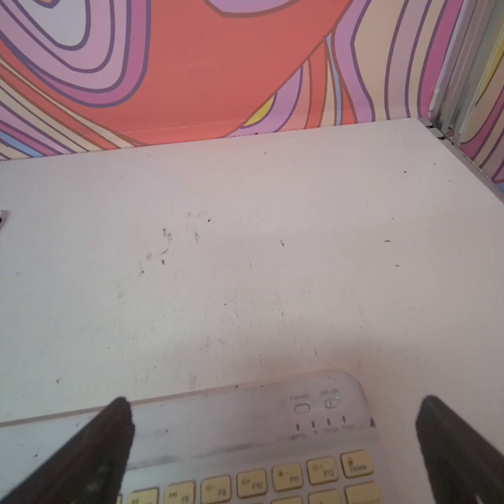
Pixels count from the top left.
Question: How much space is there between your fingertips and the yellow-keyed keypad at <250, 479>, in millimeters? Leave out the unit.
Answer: 71

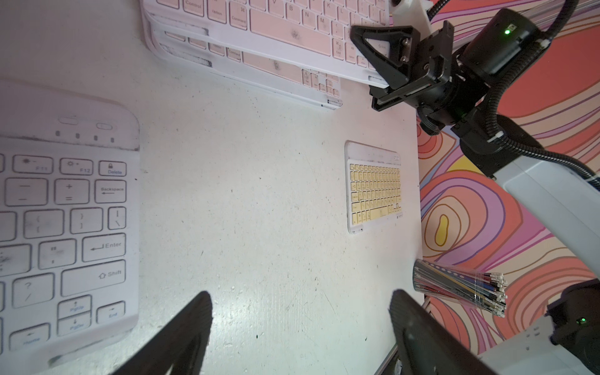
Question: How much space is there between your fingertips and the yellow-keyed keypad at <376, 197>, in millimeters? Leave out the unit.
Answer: 363

